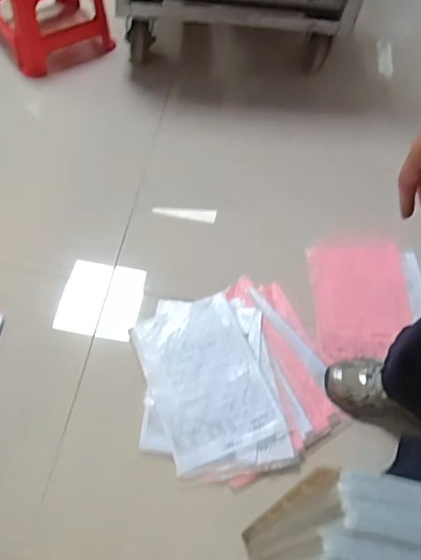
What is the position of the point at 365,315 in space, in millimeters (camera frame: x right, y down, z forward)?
(331, 76, 1121)

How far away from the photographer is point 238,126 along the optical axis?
4.900 feet

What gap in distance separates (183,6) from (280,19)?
10.03 inches

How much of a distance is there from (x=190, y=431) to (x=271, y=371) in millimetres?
195

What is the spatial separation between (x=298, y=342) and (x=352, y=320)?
133 mm

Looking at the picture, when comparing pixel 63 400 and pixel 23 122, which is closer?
pixel 63 400

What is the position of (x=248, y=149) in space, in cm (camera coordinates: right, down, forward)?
(11.5, -40.1, 155.6)

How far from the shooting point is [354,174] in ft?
5.277

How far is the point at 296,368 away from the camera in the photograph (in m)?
1.035

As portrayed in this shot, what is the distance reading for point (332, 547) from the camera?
44.8 cm

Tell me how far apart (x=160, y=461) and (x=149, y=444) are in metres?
0.035

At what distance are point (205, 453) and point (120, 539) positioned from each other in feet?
0.648

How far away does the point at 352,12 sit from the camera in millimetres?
1308

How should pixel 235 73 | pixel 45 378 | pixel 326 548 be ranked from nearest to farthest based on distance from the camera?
pixel 326 548
pixel 45 378
pixel 235 73

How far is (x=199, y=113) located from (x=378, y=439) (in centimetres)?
98.3

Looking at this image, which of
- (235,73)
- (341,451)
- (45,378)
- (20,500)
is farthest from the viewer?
(235,73)

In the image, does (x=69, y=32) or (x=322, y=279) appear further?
(x=69, y=32)

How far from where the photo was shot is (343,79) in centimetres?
156.0

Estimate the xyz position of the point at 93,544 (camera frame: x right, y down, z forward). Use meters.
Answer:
(-0.192, 0.433, 0.860)

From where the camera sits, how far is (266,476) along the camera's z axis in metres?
0.934

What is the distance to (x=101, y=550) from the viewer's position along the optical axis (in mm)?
859

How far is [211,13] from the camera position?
1.298 meters
